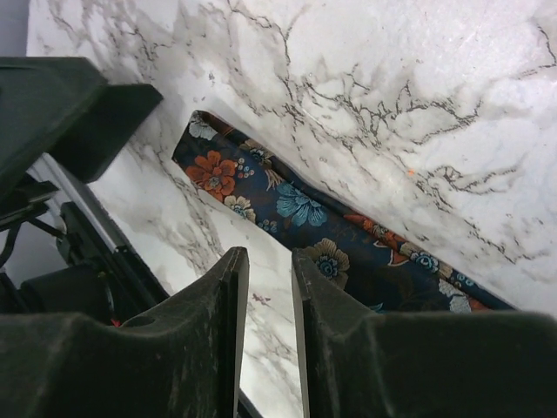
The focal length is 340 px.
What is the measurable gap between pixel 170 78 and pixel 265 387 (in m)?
0.215

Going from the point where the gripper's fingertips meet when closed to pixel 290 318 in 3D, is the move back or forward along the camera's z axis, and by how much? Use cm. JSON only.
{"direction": "forward", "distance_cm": 5.3}

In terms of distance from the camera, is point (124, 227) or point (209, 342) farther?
point (124, 227)

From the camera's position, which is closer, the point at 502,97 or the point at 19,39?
the point at 502,97

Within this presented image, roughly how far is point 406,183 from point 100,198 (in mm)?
278

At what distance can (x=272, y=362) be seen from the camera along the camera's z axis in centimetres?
21.8

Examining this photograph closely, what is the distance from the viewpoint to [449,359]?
0.031m

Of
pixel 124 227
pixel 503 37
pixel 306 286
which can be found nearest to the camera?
pixel 306 286

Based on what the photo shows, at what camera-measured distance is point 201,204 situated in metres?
0.230

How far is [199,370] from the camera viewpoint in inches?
2.76

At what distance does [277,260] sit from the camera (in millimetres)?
199

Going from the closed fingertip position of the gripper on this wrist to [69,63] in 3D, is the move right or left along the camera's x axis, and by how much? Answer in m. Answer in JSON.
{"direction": "left", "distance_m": 0.071}

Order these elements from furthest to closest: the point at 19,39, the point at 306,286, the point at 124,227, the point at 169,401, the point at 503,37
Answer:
1. the point at 19,39
2. the point at 124,227
3. the point at 503,37
4. the point at 306,286
5. the point at 169,401

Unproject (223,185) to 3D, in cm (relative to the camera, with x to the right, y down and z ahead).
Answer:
(-3.1, -1.4, 18.2)

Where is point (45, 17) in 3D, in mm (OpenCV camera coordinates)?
(-220, -180, 314)

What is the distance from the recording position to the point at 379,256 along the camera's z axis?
0.479 feet

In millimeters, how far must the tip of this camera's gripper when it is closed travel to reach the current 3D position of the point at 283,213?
26

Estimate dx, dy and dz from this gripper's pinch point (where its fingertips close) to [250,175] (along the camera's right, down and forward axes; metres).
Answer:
(-0.010, -0.038, 0.025)

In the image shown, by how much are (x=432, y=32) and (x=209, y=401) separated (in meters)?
0.144

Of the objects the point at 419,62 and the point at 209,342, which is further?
the point at 419,62

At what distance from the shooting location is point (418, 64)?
5.30 inches

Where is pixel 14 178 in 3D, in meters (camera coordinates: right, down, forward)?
(-0.101, -0.012, 0.127)

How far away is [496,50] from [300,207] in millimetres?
97

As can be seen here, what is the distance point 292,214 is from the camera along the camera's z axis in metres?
0.164

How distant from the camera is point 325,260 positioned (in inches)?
6.22

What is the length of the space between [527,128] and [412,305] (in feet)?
0.255

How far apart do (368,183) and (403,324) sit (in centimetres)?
12.9
